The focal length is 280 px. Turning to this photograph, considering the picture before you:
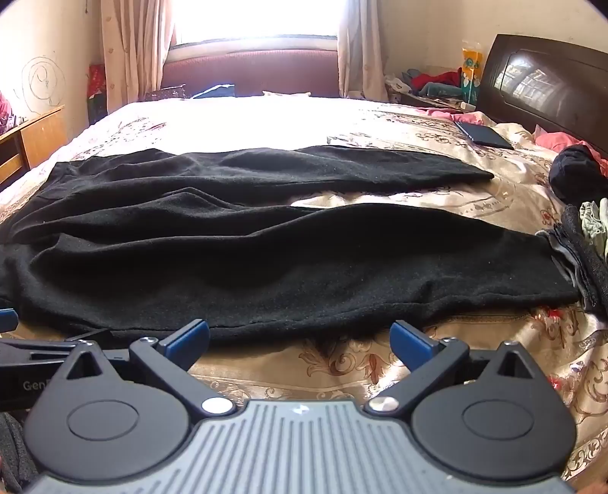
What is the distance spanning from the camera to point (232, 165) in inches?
16.96

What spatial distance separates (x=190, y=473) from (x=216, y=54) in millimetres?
2417

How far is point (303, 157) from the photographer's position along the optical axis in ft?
1.306

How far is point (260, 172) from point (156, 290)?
0.240 meters

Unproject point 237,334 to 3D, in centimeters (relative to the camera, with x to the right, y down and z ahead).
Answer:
(-4.2, 5.4, 18.6)

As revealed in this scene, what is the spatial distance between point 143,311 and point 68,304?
8.1cm

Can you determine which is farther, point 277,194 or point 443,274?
point 277,194

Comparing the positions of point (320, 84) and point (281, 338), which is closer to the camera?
point (281, 338)

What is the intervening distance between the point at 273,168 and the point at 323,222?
17.4 cm

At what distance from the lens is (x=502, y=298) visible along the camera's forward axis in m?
0.191

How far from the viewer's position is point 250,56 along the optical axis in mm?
1718

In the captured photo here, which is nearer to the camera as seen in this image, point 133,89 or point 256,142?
point 256,142

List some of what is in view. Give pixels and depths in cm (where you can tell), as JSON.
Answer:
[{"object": "dark headboard", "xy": [547, 83]}, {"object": "dark flat tablet", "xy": [482, 135], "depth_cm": 74.5}]

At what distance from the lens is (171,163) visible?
40.3 cm

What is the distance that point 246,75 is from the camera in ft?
5.810

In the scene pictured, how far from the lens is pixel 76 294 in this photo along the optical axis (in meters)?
0.200

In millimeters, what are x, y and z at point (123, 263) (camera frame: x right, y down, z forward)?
(-165, 7, 230)

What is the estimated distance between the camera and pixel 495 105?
3.376ft
